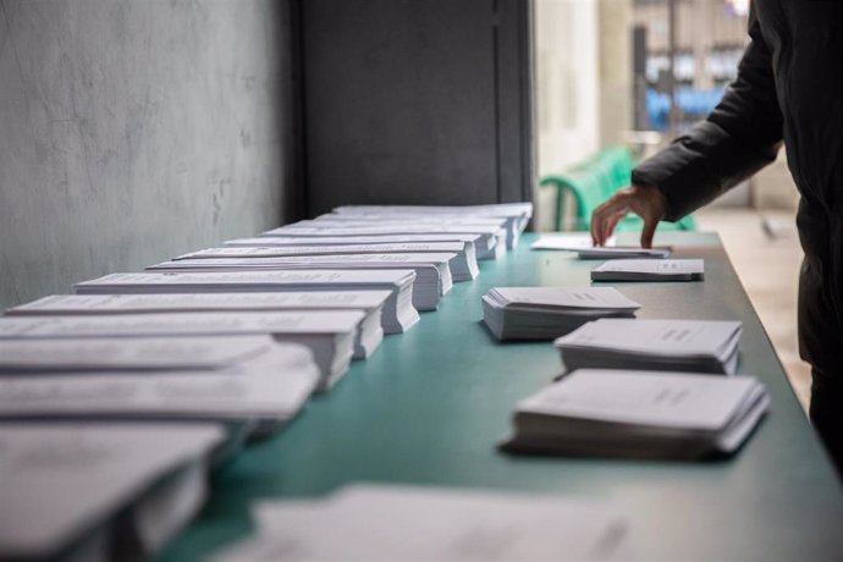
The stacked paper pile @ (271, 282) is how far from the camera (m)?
1.35 m
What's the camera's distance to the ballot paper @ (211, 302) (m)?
1.27 m
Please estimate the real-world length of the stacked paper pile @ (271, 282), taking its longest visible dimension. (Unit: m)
0.27 m
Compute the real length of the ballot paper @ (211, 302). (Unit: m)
0.29 m
